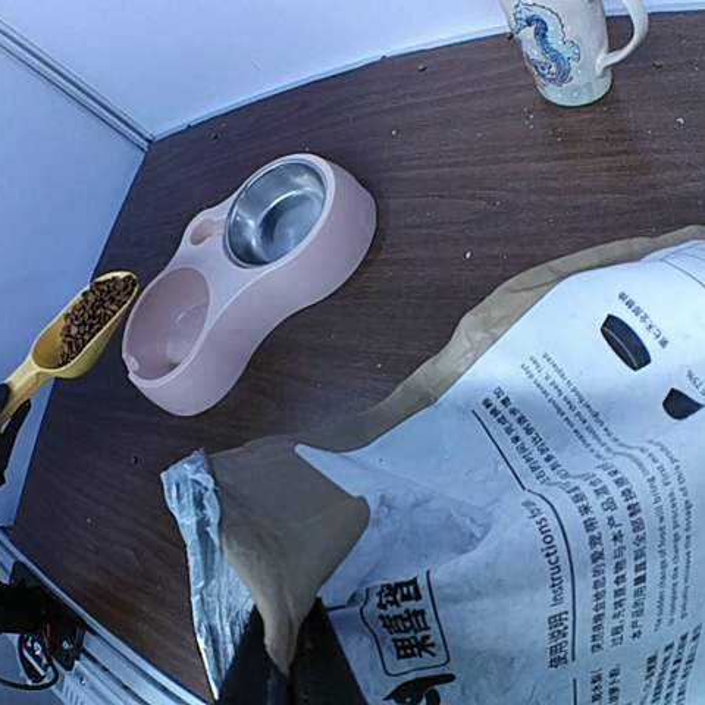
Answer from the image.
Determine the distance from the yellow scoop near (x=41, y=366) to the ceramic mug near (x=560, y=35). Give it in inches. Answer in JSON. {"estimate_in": 20.2}
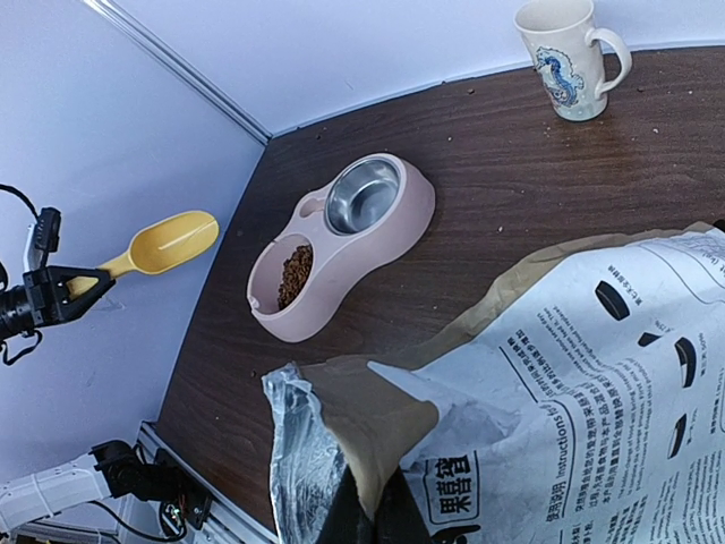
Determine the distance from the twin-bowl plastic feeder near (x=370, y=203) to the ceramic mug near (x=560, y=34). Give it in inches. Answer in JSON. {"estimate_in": 12.9}
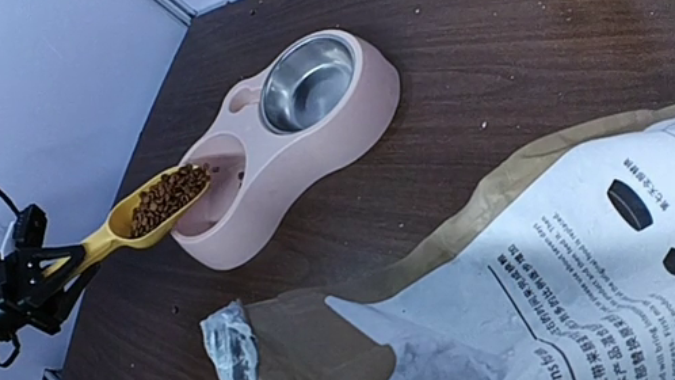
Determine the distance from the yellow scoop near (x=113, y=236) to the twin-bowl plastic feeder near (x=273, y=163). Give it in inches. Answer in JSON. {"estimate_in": 7.2}
